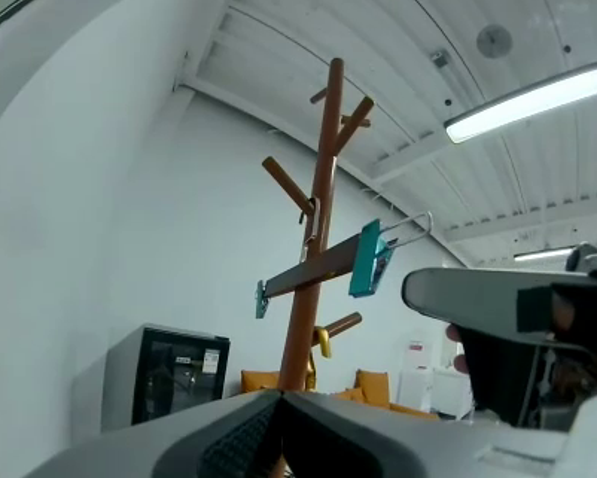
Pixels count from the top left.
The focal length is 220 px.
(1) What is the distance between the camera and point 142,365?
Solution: 2.3 ft
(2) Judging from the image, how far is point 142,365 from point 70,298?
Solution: 1.4 ft
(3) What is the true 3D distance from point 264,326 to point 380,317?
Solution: 4.4 ft
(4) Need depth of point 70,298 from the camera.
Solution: 2.0 ft
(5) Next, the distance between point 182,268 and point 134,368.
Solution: 2.2 ft
